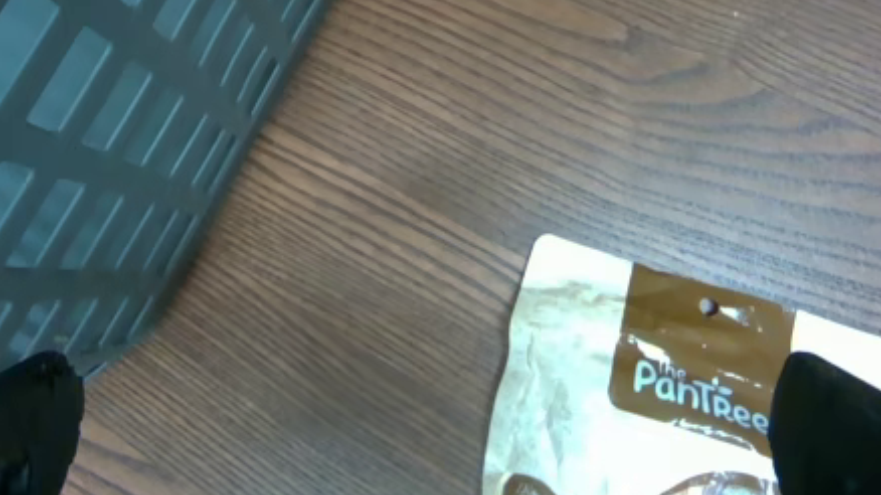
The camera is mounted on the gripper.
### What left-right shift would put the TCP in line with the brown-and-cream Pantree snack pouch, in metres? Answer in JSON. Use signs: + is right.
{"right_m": 0.10}

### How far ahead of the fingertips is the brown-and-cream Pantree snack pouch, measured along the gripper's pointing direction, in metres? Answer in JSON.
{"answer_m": 0.13}

